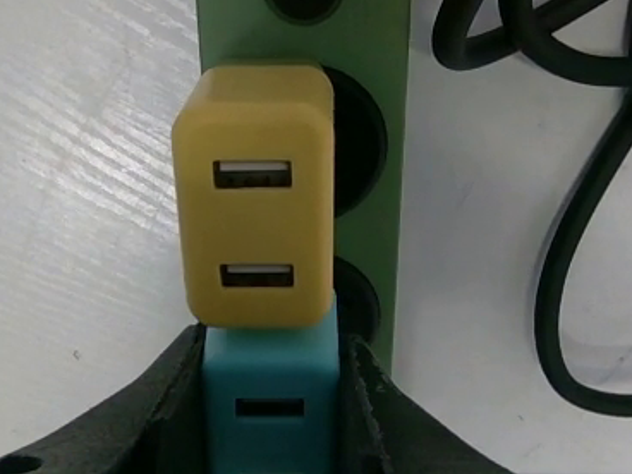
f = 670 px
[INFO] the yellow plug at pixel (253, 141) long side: 4.7 centimetres
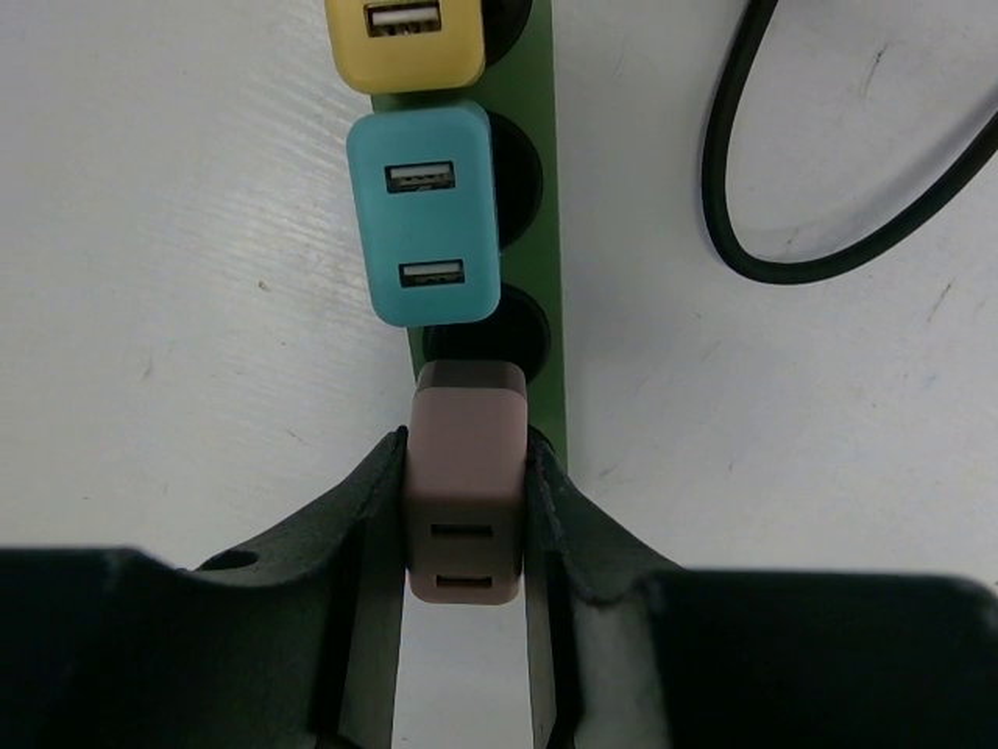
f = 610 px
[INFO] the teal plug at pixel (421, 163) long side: 4.0 centimetres
